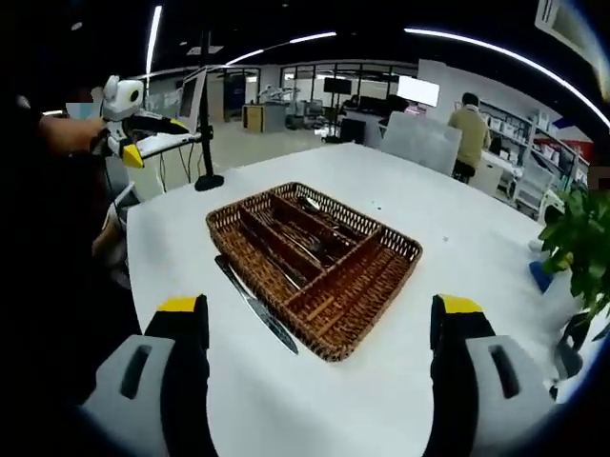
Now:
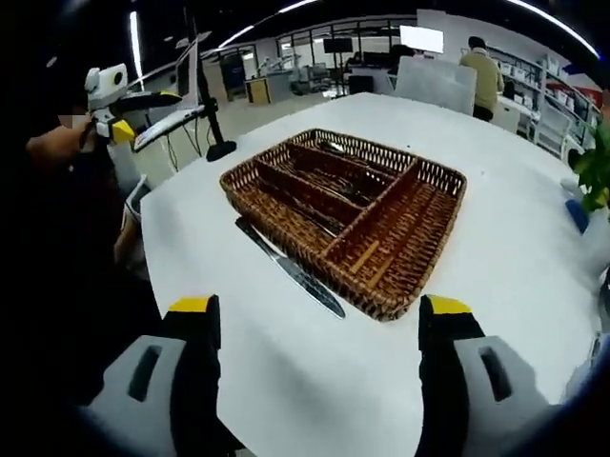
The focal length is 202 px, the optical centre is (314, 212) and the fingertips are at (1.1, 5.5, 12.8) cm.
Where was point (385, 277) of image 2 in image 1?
[334, 327]
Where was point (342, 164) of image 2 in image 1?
[314, 223]
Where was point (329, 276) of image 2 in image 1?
[288, 321]
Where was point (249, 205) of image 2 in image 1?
[229, 249]
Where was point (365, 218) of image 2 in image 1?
[324, 278]
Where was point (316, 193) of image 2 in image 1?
[287, 249]
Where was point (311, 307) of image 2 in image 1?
[272, 342]
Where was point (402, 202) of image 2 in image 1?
[361, 264]
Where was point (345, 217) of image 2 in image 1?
[308, 273]
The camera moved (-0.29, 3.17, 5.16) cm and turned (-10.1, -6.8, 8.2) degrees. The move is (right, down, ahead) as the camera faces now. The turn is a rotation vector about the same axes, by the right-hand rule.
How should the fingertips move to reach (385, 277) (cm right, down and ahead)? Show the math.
In image 1: (334, 327)
Lens distortion: noticeable, but triangulation still works here
Without the rotation = (334, 327) rotated by (10.1, 6.8, -8.2) degrees = (369, 280)
Parallax in x = 369 - 385 = -16 px
Pixels from centre = 369 - 314 = 55 px
Depth = (focal length * move right - pixels from centre * move ahead) / parallax = (202 * (-0.29) - 55 * 5.16) / (-16) = (-58.58 - 283.8) / (-16) = -342.38 / (-16) = 21.4 cm
Right of the camera ≈ 8.1 cm
Down from the camera ≈ 7.5 cm
Offset = (right, down, depth) - fingertips = (8.1, 7.5, 21.4) - (1.1, 5.5, 12.8) = (7.0, 2.0, 8.6) cm
Is that point where the fingertips would close? no
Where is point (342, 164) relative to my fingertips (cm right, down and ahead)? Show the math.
In image 1: (314, 223)
Lens distortion: too large to triangulate
Estimated depth ≈ 33.5 cm
Right of the camera ≈ 4.7 cm
Down from the camera ≈ -8.2 cm
Offset = (right, down, depth) - fingertips = (4.7, -8.2, 33.5) - (1.1, 5.5, 12.8) = (3.6, -13.7, 20.7) cm
Is that point where the fingertips would close? no
